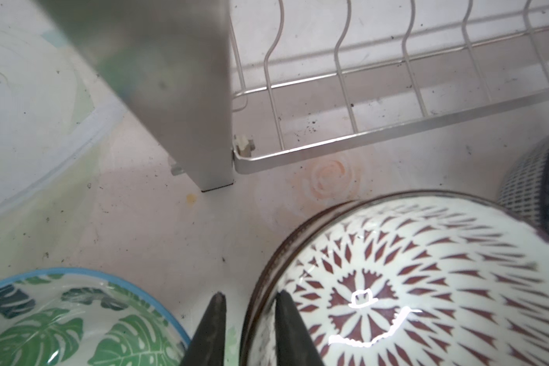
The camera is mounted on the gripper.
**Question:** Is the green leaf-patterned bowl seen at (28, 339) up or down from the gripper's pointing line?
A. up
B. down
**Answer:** B

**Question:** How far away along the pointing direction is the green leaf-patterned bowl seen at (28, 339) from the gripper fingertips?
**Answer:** 14 millimetres

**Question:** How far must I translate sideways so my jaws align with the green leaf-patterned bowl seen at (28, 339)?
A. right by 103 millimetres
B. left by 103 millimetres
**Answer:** B

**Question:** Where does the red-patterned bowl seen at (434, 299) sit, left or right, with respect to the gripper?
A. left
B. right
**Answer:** B

